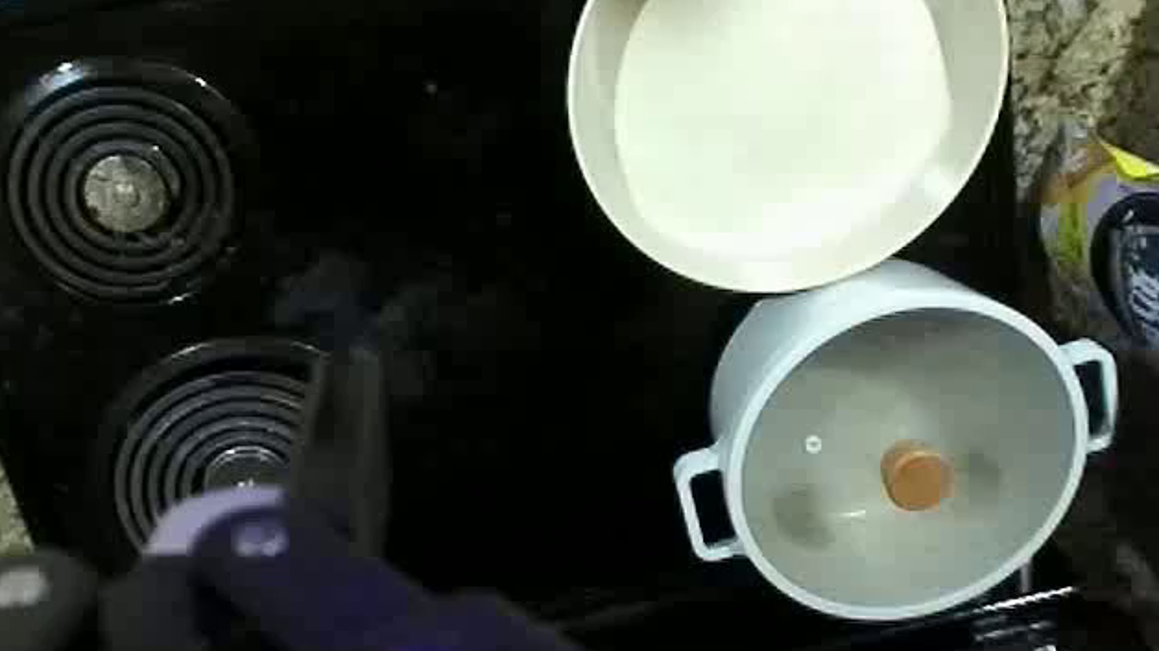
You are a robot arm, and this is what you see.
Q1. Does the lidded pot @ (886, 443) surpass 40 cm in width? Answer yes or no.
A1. no

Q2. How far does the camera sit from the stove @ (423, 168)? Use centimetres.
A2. about 91.1 cm

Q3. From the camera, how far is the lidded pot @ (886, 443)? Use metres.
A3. about 1.010 m

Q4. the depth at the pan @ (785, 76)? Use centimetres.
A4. about 95.2 cm

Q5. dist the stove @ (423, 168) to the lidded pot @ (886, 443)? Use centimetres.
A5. about 40.5 cm

